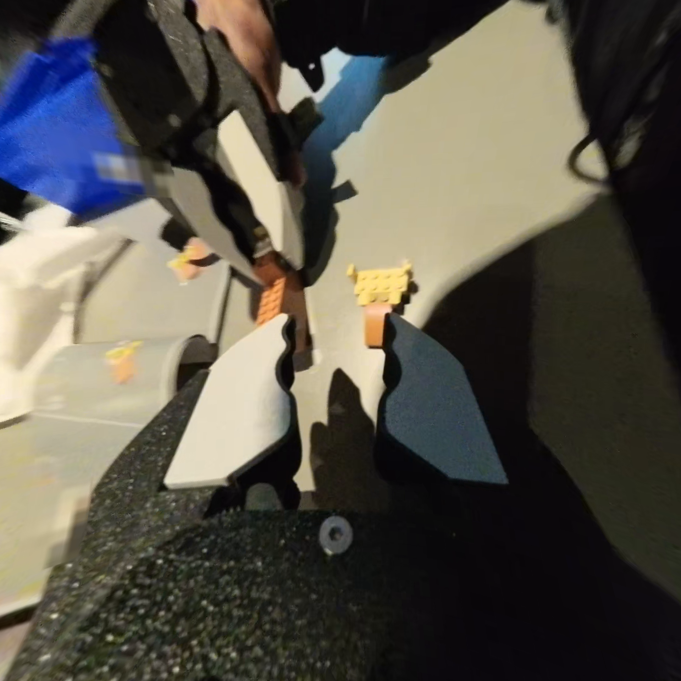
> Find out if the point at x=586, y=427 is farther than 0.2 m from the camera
no
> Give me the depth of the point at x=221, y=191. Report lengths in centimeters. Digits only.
19.3
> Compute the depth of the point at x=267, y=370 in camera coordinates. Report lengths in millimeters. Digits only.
91
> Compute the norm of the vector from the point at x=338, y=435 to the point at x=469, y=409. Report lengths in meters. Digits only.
0.106
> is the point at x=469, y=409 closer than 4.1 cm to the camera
no
